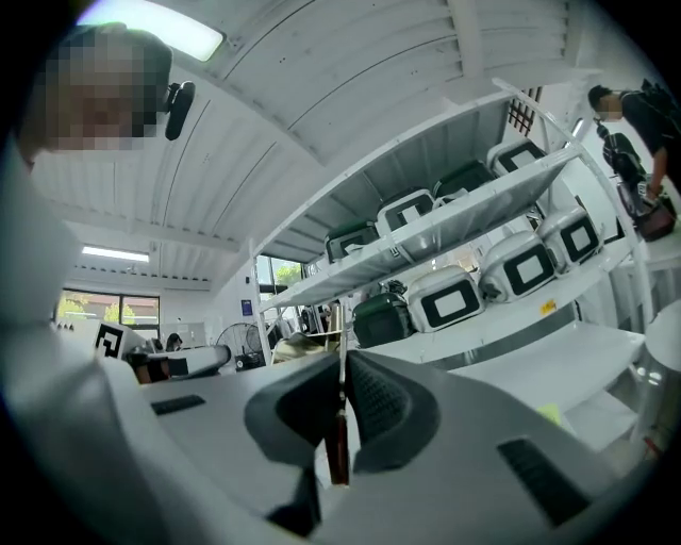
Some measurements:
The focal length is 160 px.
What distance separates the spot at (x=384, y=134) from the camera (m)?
1.286

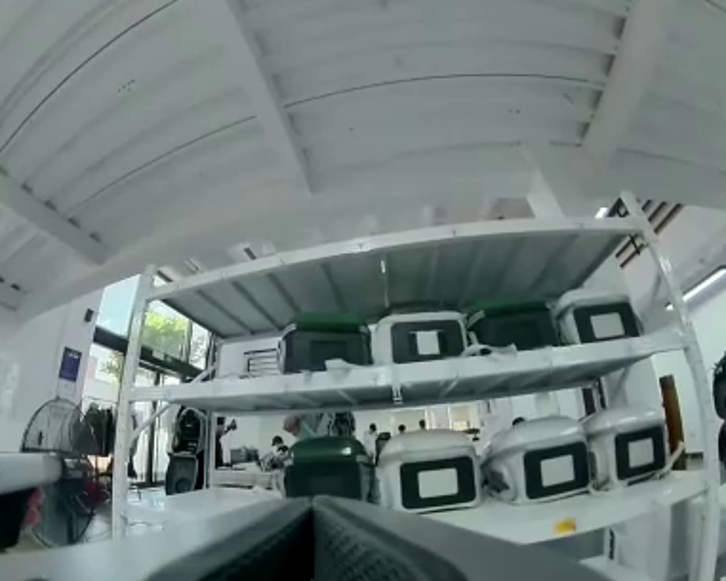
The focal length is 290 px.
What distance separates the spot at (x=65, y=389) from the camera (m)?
2.411

